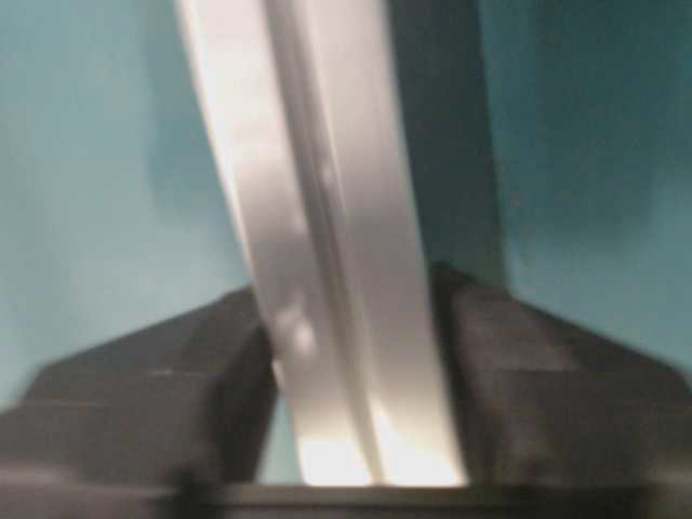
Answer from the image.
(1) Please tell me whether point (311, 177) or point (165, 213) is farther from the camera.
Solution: Point (165, 213).
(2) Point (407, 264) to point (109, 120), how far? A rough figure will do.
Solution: They're about 84 mm apart.
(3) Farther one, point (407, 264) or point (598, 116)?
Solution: Farther: point (598, 116)
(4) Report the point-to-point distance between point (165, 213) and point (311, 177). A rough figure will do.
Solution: Straight line: 64 mm.
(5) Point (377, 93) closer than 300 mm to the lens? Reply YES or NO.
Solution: YES
